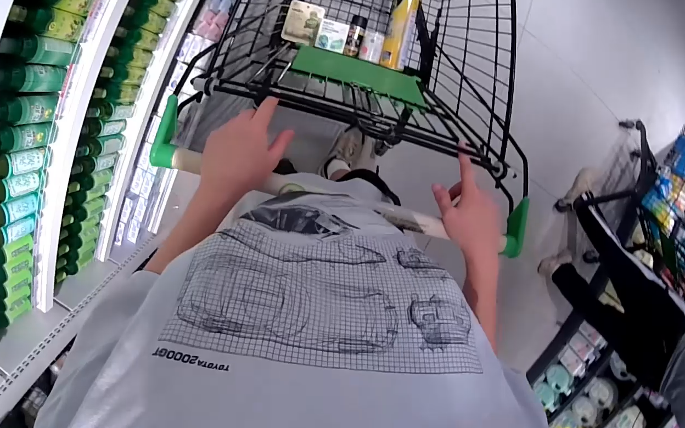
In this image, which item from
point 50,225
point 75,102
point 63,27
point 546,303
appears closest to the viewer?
point 63,27

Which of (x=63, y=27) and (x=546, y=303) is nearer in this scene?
(x=63, y=27)

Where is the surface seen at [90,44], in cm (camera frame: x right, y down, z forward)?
(-43.8, -29.6, 41.6)

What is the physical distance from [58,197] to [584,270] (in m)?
2.491

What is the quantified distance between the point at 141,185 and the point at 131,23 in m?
0.632

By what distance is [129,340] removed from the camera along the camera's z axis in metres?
0.177

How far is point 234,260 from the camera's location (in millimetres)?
238

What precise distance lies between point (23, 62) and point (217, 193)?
406 millimetres

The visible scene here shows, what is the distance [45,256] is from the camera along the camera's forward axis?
1.796ft

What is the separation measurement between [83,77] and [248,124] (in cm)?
39.4

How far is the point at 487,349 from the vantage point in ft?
0.824

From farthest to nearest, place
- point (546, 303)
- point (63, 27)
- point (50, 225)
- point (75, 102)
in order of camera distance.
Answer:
point (546, 303)
point (50, 225)
point (75, 102)
point (63, 27)

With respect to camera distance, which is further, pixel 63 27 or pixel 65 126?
pixel 65 126

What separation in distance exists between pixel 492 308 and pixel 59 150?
780 millimetres

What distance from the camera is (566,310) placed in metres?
1.731

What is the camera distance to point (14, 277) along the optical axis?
444 millimetres

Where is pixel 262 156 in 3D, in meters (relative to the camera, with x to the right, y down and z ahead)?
(-0.087, -0.063, 0.361)

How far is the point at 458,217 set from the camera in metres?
0.410

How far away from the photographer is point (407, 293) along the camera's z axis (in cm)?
26.5

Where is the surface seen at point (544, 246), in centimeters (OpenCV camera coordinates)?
(113.1, 20.5, 163.1)

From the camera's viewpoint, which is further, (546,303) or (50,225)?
(546,303)

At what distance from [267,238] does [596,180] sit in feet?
6.491

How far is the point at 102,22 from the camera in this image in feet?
1.346
